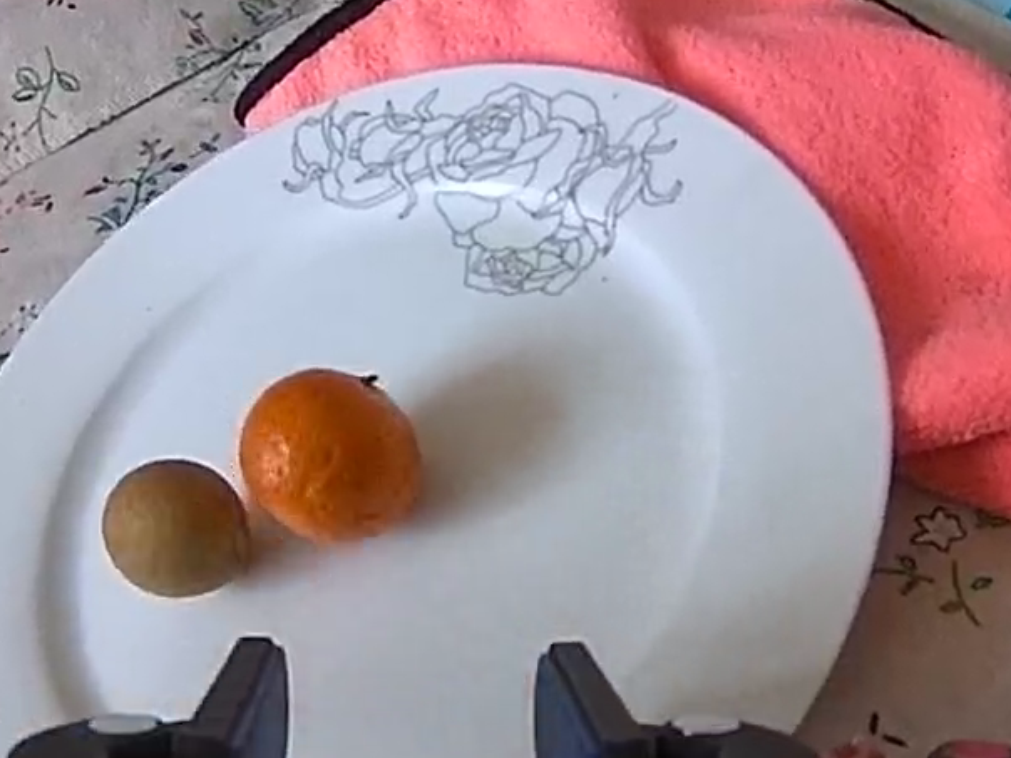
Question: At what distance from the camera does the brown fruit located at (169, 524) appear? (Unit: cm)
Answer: approximately 23.5 cm

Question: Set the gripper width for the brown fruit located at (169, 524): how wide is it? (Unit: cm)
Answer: approximately 2.9 cm

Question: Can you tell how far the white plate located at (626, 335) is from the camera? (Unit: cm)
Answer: approximately 23.6 cm

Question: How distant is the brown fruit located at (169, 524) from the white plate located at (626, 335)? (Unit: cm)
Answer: approximately 9.4 cm

